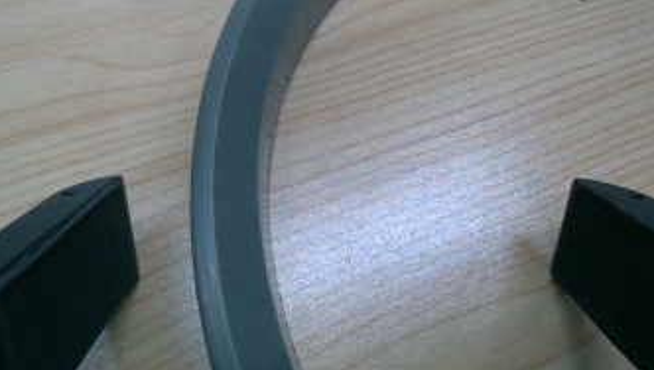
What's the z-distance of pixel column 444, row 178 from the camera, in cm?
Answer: Roughly 10.6 centimetres.
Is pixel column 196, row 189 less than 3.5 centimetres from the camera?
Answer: No
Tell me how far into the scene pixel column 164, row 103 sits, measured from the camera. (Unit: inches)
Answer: 4.5 inches or so.
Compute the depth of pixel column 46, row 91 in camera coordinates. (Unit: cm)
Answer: I'd say 11.3 centimetres.
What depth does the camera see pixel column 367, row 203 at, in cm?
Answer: Close to 10.3 centimetres.
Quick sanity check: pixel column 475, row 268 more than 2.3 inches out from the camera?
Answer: Yes
